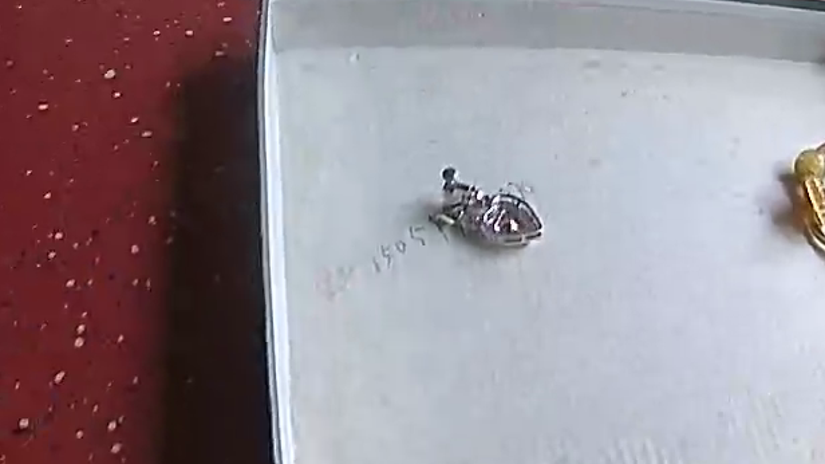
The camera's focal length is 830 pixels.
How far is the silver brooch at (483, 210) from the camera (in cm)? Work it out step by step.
True size: about 3.3 cm
Endpoints: (442, 199), (542, 227)
Size in pixels = sqrt((542 - 442)^2 + (227 - 199)^2) = 104 px
Distance from the camera = focal length * true size / size in pixels = 830 * 3.3 / 104 = 26.3 cm
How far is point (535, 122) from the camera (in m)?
0.296
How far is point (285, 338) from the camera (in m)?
0.230
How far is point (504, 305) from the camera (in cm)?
24.2
